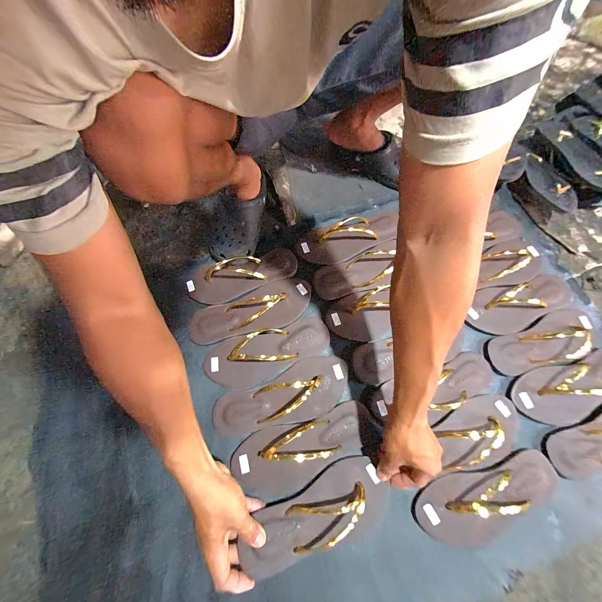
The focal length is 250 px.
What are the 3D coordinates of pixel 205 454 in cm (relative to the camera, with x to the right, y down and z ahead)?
(-12.3, 19.7, 32.5)

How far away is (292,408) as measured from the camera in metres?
0.434

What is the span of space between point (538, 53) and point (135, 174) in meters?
0.297

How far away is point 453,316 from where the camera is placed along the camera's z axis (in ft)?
0.834

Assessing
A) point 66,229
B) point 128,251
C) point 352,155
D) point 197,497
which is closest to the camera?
point 66,229

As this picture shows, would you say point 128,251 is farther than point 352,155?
No

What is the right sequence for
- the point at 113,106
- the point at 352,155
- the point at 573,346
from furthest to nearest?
1. the point at 352,155
2. the point at 573,346
3. the point at 113,106

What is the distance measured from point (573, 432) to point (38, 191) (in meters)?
0.756

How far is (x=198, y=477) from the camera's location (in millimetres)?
310

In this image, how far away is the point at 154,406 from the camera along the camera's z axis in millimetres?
282

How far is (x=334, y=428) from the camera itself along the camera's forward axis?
42.3 cm

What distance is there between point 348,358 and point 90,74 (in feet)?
1.470

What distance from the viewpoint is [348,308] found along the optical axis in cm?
48.6

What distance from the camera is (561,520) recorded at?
393 mm

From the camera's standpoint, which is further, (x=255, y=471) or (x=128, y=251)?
(x=255, y=471)

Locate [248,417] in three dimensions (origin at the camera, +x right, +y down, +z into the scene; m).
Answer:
(-0.089, 0.197, 0.429)

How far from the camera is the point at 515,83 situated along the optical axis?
0.510 ft

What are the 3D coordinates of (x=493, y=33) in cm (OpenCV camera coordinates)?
(10.6, -14.7, 14.0)

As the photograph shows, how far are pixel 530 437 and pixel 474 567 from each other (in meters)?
0.217

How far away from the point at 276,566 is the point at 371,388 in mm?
281

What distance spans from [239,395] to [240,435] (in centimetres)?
6.2

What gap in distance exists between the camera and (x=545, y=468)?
41.1 centimetres
